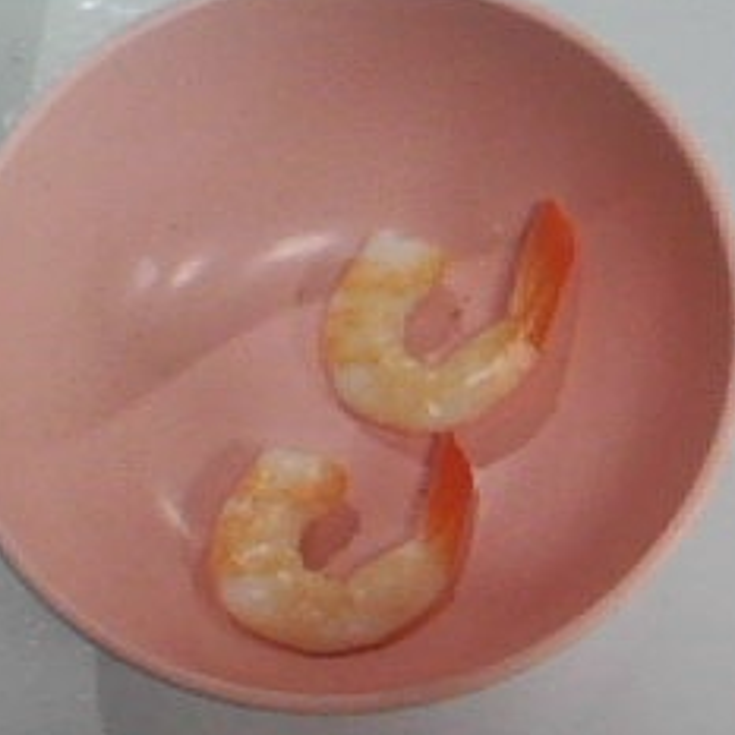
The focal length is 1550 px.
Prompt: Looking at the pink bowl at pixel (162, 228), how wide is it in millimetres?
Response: 133 mm.

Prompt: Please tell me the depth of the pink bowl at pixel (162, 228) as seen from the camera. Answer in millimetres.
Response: 300 mm.

